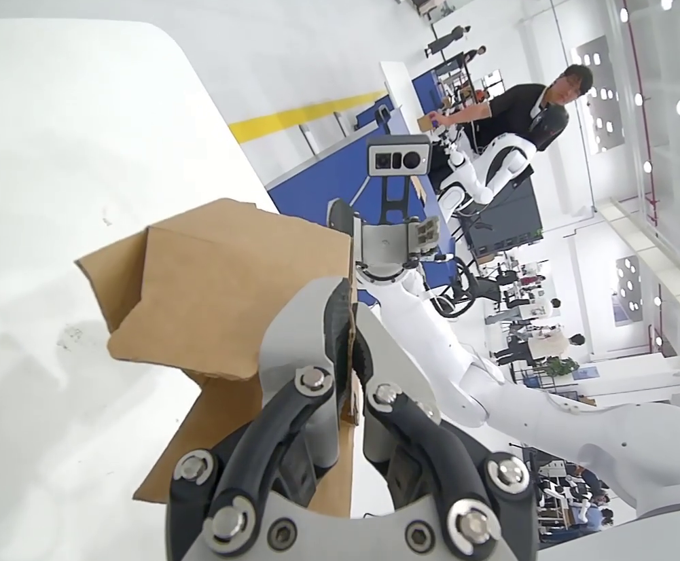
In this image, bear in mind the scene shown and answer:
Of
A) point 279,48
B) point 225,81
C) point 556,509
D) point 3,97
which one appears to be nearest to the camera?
point 3,97

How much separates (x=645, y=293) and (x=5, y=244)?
818.6cm

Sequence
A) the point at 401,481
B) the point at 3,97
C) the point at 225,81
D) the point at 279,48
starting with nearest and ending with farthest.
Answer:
the point at 401,481 → the point at 3,97 → the point at 225,81 → the point at 279,48

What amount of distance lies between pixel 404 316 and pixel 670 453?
36.1 centimetres

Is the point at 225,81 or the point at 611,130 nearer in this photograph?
the point at 225,81

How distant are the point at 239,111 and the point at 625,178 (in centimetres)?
745.4

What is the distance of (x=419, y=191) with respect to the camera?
114.7 cm

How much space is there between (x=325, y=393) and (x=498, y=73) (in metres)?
7.92

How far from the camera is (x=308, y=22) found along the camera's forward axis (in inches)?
111.51

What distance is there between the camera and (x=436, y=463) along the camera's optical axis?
0.07 meters

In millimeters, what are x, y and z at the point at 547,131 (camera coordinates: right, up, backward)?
(1322, 952, -2062)

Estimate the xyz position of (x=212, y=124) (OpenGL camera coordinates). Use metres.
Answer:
(-0.210, 0.255, -0.552)

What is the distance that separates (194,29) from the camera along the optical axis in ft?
5.52

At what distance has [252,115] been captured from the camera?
1.88m

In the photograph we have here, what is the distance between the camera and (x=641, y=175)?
5922mm

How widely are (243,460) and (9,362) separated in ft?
1.08

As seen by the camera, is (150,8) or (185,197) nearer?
(185,197)

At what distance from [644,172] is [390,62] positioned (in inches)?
263.71

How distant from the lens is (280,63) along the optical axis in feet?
7.49

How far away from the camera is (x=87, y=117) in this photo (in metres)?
0.38

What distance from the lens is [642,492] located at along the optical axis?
1.116ft

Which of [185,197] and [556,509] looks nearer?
[185,197]

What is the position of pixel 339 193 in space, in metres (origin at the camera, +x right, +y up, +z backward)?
(-0.002, 0.308, -1.192)
